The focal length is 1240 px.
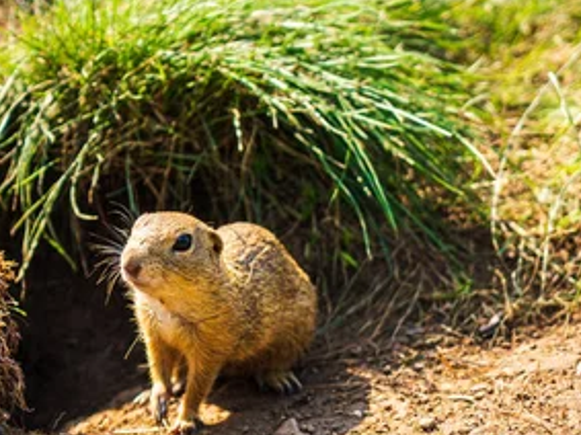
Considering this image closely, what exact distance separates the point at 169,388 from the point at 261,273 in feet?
1.92

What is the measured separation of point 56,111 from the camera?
4996 mm

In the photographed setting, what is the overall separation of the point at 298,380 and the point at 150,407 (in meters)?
0.62

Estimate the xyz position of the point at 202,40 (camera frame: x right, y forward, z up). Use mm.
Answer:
(-362, 5080, 726)

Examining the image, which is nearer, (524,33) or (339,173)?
(339,173)

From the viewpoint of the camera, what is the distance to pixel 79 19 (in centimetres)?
498

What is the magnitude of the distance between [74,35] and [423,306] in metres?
1.81

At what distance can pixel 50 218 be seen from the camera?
5.26m

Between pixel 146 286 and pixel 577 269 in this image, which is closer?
pixel 146 286

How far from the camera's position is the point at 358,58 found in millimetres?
5258

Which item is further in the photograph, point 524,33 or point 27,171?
point 524,33

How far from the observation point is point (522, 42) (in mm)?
6379

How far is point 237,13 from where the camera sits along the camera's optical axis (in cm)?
516

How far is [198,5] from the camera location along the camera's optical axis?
513 centimetres

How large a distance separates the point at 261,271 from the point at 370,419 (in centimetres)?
70

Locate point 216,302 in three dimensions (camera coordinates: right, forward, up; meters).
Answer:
(-0.27, 4.51, -0.31)

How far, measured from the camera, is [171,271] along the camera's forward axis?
14.1 feet

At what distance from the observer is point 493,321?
5004 mm

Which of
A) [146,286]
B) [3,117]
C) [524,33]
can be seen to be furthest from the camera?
[524,33]

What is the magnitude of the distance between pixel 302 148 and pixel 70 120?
1001mm

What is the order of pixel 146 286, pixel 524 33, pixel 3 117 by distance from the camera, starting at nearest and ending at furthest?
1. pixel 146 286
2. pixel 3 117
3. pixel 524 33

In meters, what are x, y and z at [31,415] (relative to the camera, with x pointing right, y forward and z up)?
(-1.06, 4.99, -0.81)

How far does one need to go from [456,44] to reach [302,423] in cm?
222
